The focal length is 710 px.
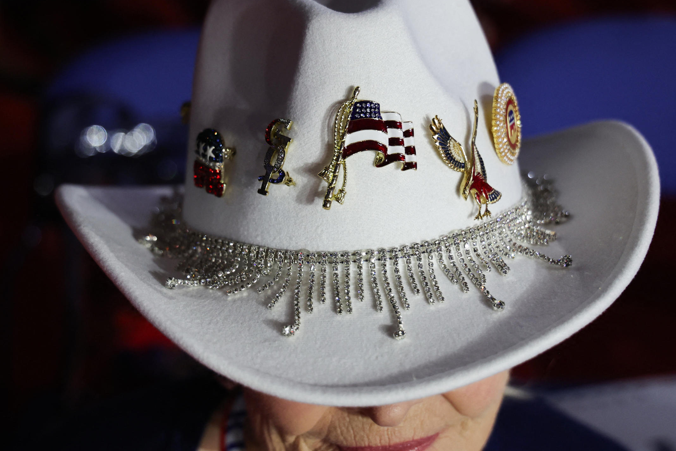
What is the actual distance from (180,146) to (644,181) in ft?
4.18

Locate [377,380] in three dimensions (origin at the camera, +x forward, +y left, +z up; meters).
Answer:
(0.67, -0.04, -0.15)

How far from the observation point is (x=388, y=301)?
0.74 metres

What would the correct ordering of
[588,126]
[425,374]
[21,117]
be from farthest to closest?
[21,117], [588,126], [425,374]

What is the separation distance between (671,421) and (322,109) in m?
1.52

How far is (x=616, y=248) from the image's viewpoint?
0.82 meters

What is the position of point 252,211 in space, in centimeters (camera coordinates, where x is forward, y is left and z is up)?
(77, 9, 2)

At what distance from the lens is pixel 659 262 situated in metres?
2.56

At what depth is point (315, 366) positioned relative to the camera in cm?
69

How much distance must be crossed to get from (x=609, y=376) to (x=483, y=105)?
171 cm

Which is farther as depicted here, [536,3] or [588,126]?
[536,3]

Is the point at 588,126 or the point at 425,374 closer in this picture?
the point at 425,374

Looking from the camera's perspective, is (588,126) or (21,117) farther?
(21,117)

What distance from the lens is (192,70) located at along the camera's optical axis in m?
2.02

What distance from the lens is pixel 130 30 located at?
442 centimetres

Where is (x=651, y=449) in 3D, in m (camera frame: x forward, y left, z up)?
(1.74, -0.77, -0.55)

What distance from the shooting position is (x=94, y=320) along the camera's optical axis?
2419 mm

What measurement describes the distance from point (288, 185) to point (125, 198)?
0.40m

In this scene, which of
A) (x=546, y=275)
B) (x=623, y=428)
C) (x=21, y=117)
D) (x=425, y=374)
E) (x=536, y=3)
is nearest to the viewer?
(x=425, y=374)

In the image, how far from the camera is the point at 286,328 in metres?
0.72

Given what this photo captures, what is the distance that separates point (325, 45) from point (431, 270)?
26cm

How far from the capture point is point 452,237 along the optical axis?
2.52ft

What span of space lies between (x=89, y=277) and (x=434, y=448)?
1854 millimetres
